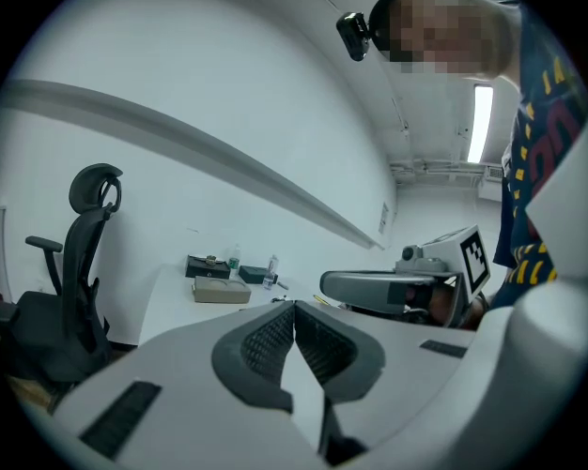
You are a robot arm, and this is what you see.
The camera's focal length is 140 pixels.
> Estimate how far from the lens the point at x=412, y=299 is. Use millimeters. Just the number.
104
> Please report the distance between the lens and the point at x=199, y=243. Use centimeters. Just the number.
75
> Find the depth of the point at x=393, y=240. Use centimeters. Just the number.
254
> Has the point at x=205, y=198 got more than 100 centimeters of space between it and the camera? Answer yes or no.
No.
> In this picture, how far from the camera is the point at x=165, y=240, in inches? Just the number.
24
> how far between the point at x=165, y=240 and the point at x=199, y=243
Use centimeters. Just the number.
19
